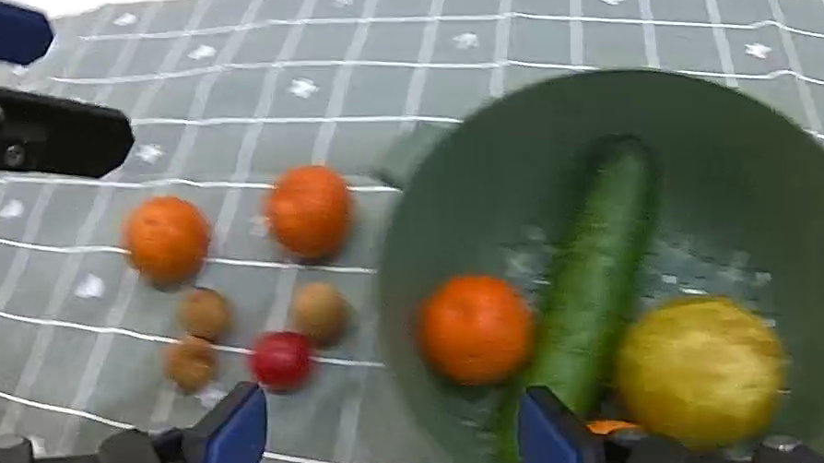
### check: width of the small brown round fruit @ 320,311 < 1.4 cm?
No

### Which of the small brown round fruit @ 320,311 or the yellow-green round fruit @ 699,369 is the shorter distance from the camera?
yellow-green round fruit

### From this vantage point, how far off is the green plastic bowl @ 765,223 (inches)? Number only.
11.0

